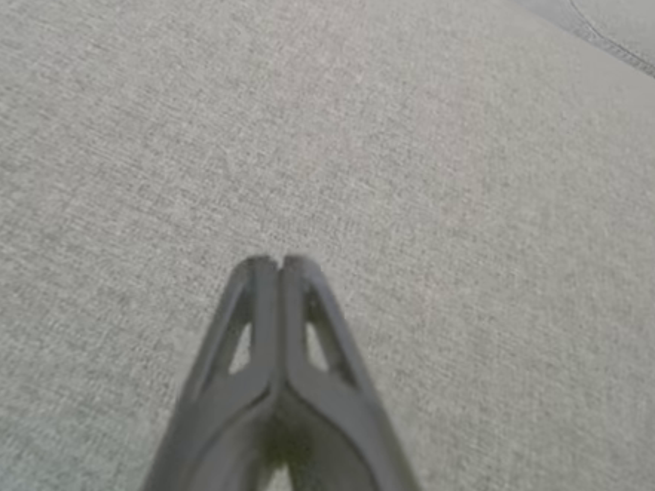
Camera-to-point (367,221) range? I need it in cm. Round it.
Close to 21 centimeters.
Camera-to-point (557,184) range? I need it in cm. Round it.
Close to 26 centimeters.
Camera-to-point (476,42) range? I need it in cm. Round it.
Close to 32 centimeters.
Camera-to-point (88,473) range? I need it in cm. Round it.
Close to 13 centimeters.
Camera-to-point (495,54) range? I need it in cm. Round it.
Close to 32 centimeters.
Camera-to-point (533,236) range? I need it in cm. Round it.
Close to 23 centimeters.
Can you tell how far point (309,423) is from the camera? I need it in cm. Round it.
The depth is 8 centimeters.
